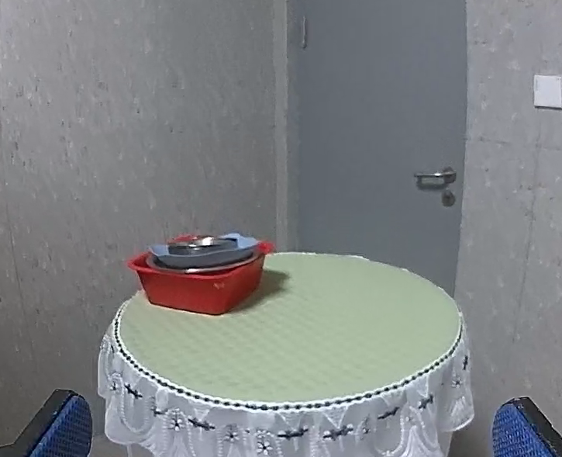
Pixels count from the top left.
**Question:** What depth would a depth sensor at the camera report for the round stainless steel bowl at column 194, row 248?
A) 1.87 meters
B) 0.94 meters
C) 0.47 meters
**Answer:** B

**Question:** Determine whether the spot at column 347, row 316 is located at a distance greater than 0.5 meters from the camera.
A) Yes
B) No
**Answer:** A

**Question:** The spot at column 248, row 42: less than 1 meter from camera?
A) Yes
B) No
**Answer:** B

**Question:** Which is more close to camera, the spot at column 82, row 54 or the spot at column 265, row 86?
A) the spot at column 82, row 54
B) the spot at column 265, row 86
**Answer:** A

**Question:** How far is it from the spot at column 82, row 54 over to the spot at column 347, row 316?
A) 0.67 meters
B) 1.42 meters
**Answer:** B

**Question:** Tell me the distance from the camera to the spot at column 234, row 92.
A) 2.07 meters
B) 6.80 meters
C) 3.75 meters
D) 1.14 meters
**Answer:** A

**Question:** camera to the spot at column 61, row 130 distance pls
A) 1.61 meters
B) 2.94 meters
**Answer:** A

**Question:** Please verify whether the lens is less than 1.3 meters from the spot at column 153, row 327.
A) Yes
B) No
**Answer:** A

